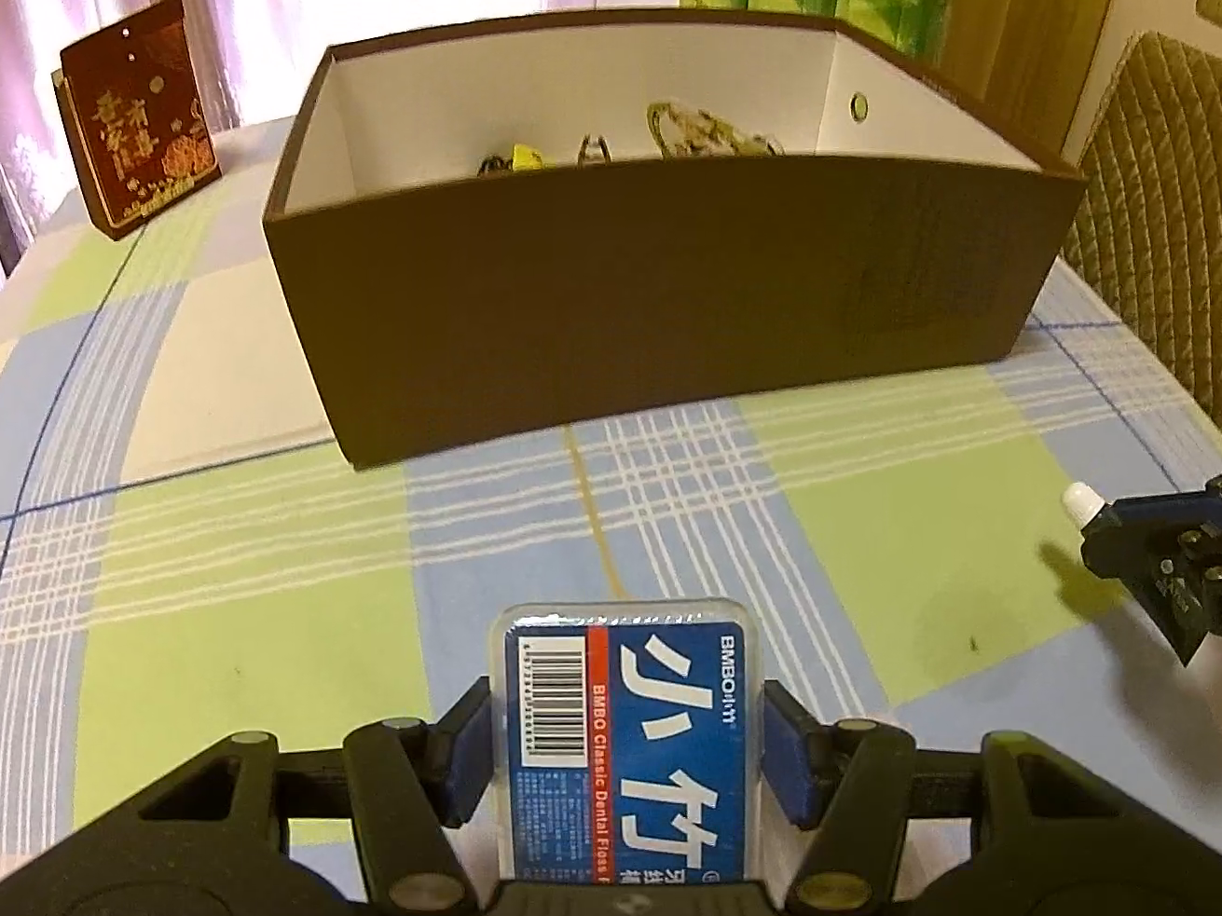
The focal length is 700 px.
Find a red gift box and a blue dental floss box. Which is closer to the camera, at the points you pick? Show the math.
Red gift box: pixel (143, 118), depth: about 34.2 cm
Blue dental floss box: pixel (624, 731), depth: about 12.9 cm
Comparison: 12.9 < 34.2
Closer to the camera: blue dental floss box
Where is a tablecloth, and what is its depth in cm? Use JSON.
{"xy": [879, 510], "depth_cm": 26.9}
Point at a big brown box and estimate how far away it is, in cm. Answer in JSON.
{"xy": [645, 295], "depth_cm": 24.4}
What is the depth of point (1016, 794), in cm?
7.5
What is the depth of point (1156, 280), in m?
0.643
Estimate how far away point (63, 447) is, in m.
0.272
